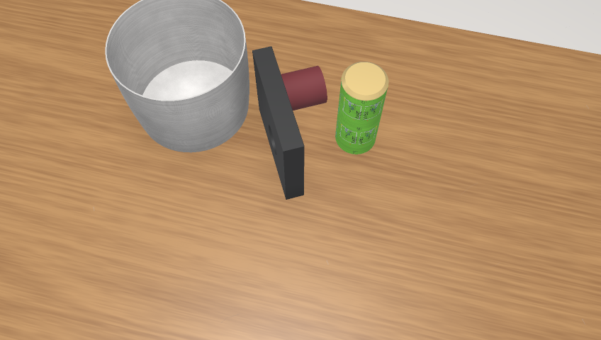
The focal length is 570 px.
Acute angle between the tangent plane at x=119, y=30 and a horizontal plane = 90 degrees
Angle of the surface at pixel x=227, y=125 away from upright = 5 degrees
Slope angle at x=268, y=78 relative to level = 0 degrees
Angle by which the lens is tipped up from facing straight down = 27 degrees
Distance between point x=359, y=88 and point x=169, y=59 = 0.304 m
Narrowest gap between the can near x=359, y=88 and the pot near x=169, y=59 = 0.116 m
